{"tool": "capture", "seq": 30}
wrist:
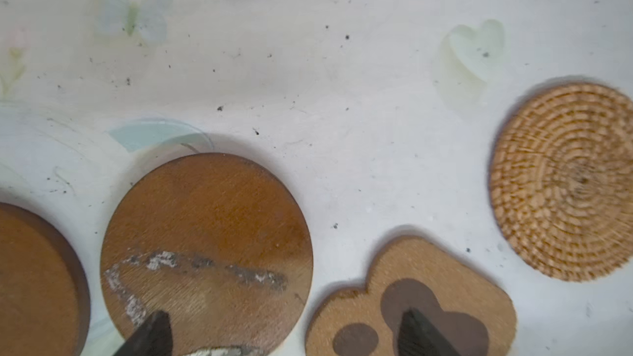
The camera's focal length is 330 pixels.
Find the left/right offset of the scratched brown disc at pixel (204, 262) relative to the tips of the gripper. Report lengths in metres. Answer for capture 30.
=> left by 0.041
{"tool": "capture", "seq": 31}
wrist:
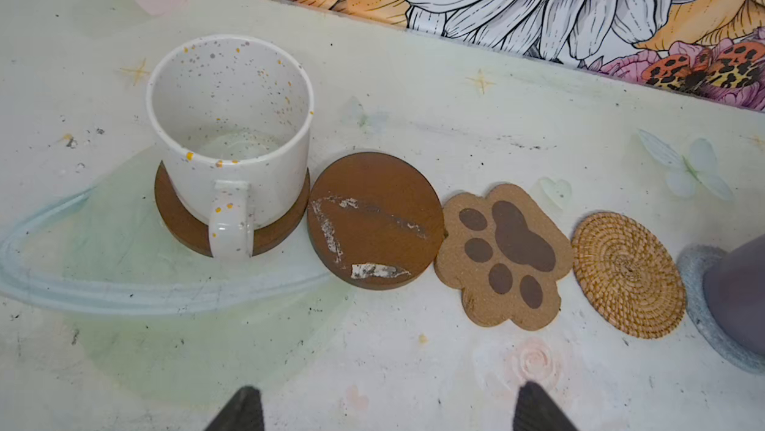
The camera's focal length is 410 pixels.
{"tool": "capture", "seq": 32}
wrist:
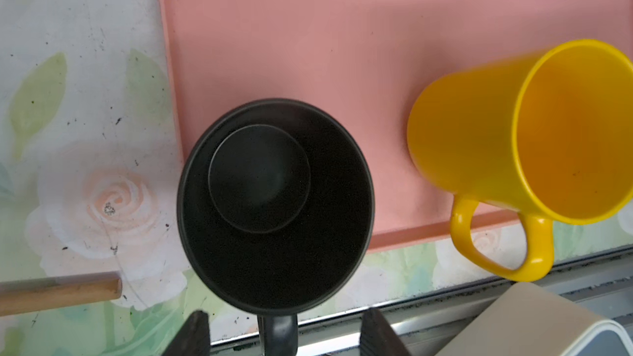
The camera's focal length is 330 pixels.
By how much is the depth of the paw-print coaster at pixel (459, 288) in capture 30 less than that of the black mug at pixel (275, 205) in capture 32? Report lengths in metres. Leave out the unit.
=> 0.040
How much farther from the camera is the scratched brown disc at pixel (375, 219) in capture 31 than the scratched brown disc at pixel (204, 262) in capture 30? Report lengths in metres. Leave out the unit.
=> 0.149
